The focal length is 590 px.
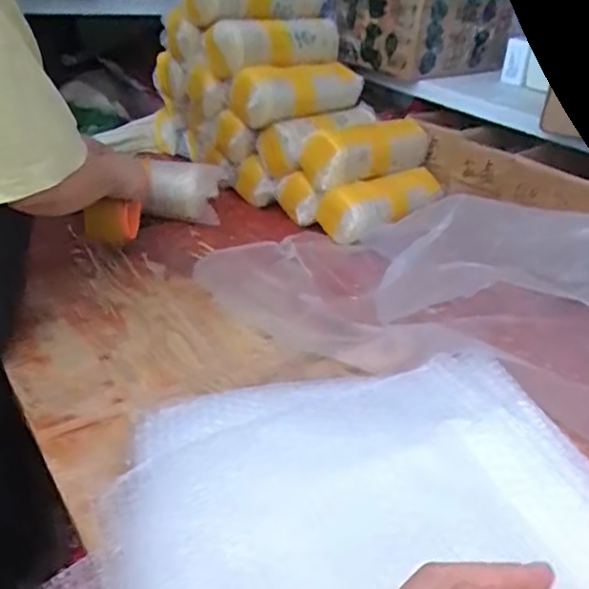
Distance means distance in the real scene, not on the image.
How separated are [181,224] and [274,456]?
23.04 inches

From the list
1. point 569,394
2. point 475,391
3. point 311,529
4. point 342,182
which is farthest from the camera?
point 342,182

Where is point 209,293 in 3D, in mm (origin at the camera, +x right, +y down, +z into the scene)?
(-113, -2, 791)

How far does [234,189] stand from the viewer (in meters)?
1.083

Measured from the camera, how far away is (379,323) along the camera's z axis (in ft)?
2.236

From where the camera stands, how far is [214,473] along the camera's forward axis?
1.470 ft

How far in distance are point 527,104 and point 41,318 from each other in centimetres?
93.5

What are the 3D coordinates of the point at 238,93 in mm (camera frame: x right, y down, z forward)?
(-96, -344, 1019)

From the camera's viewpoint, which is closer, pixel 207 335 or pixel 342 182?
pixel 207 335

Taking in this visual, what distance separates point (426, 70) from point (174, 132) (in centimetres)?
50.9

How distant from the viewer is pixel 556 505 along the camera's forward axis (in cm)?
42.8

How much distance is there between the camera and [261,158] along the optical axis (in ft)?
3.351

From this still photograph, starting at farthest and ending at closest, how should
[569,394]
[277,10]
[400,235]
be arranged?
[277,10] > [400,235] > [569,394]

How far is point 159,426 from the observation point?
515 mm

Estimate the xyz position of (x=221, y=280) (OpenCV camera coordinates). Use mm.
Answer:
(-99, -19, 805)

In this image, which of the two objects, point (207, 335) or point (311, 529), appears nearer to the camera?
point (311, 529)

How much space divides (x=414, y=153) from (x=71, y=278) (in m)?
0.625

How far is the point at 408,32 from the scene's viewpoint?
1.081m

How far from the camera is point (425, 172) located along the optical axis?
3.511ft

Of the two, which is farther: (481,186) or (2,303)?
(481,186)

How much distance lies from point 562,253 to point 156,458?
20.37 inches

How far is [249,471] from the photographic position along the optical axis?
0.446m

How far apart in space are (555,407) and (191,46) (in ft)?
2.748
